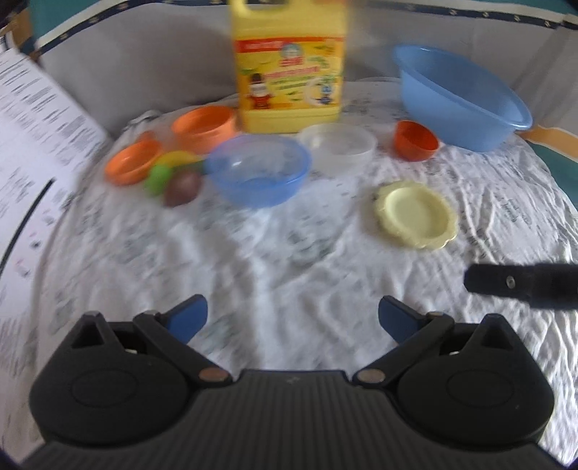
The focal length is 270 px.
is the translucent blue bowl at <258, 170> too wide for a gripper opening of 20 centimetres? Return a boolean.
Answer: false
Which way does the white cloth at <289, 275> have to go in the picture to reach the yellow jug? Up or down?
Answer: up
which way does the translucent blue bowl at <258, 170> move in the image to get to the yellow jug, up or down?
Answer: up
